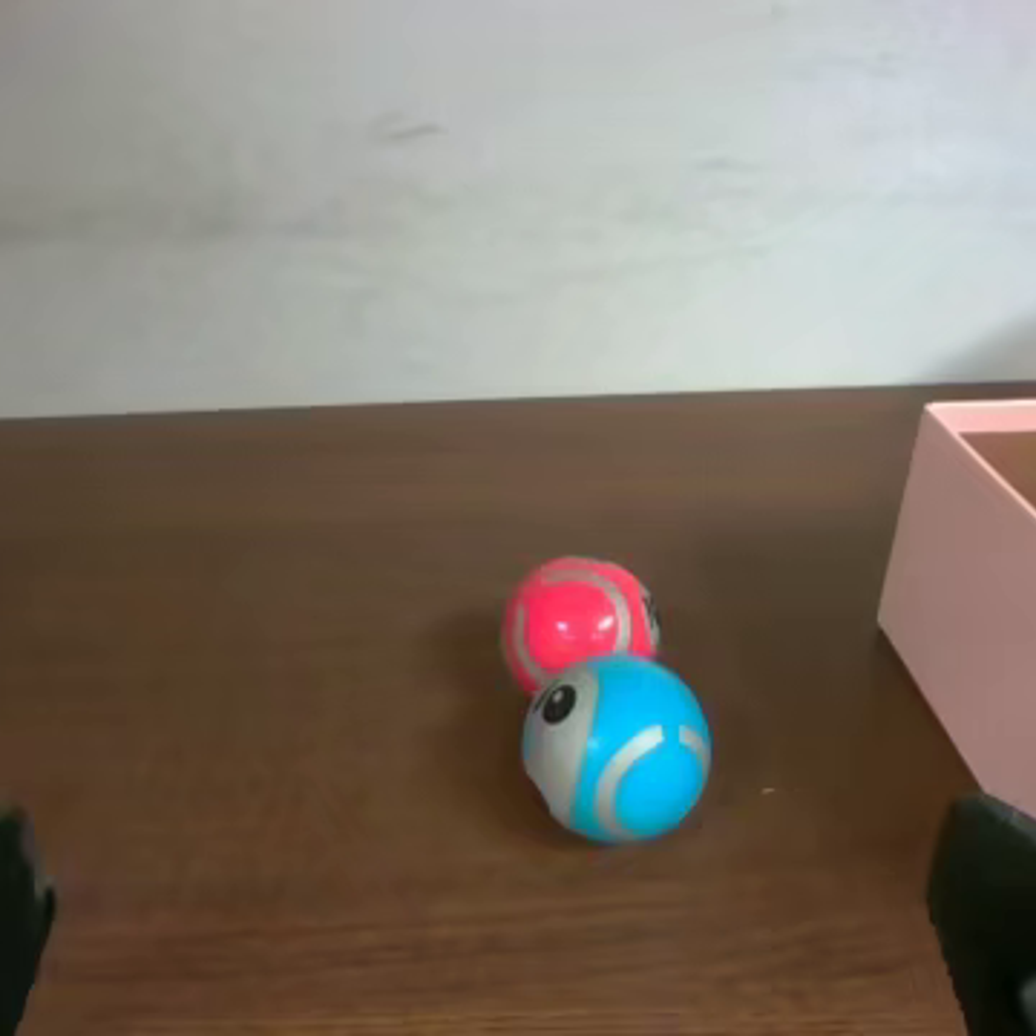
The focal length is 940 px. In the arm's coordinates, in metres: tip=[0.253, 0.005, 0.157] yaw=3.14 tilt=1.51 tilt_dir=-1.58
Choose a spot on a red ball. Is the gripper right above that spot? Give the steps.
Red ball: at (582, 605)
Spot straight below the gripper: below the picture
Error right in the picture ≈ 0.028 m
Error up in the picture ≈ 0.206 m
Picture right, in the arm's axes = (cos(yaw), sin(yaw)) = (cos(3.14), sin(3.14)) = (-1.000, 0.002)
Picture up, in the arm's axes = (-sin(yaw), cos(yaw)) = (-0.002, -1.000)
Move = error right × picture right + error up × picture up = 0.028 × (-1.000, 0.002) + 0.206 × (-0.002, -1.000) = (-0.028, -0.206) m
Goal = tip + move = (0.253, 0.005) + (-0.028, -0.206) = (0.225, -0.201) m
Length of the move = √((-0.028)² + (-0.206)²) = 0.208 m
Lined up (within 0.02 m)? 0.208 ≥ 0.02, so no
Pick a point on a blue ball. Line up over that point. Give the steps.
Blue ball: at (614, 738)
Spot straight below the gripper: below the picture
Error right in the picture ≈ 0.032 m
Error up in the picture ≈ 0.141 m
Picture right, in the arm's axes = (cos(yaw), sin(yaw)) = (cos(3.14), sin(3.14)) = (-1.000, 0.002)
Picture up, in the arm's axes = (-sin(yaw), cos(yaw)) = (-0.002, -1.000)
Move = error right × picture right + error up × picture up = 0.032 × (-1.000, 0.002) + 0.141 × (-0.002, -1.000) = (-0.032, -0.141) m
Goal = tip + move = (0.253, 0.005) + (-0.032, -0.141) = (0.221, -0.136) m
Length of the move = √((-0.032)² + (-0.141)²) = 0.145 m
Already lined up (within 0.02 m)? 0.145 ≥ 0.02, so no
